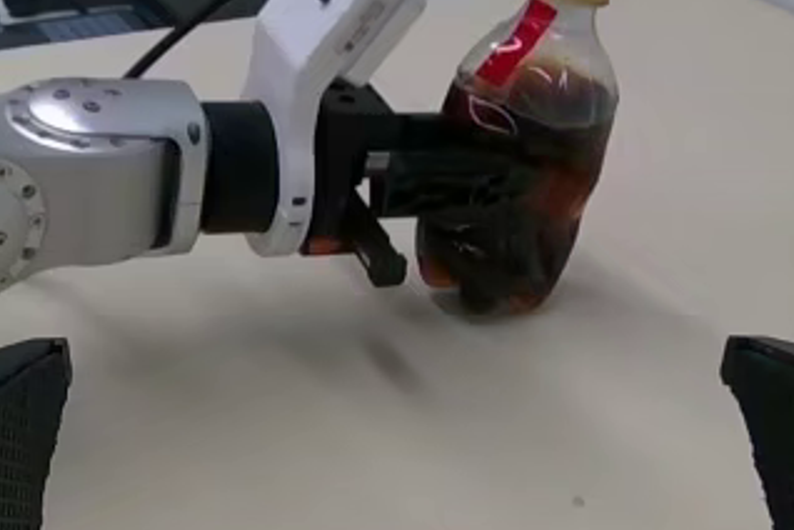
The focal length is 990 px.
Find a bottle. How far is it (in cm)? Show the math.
Location: (535, 86)
Edges: (443, 108), (605, 149)
Size in the image = √((605 − 443)² + (149 − 108)²) = 167 px
Physical size ≈ 6.4 cm
Distance = focal length × physical size ÷ size in the image = 990 × 6.4 ÷ 167 = 37.9 cm
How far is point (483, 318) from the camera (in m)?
0.40
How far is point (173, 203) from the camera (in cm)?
32.8
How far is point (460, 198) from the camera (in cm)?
37.3
